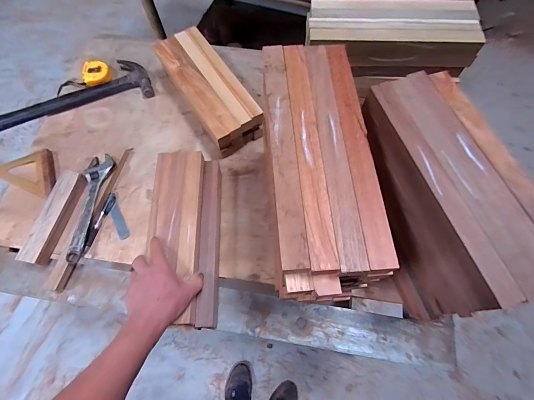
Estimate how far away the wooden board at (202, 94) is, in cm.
69.3
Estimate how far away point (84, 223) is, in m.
0.62
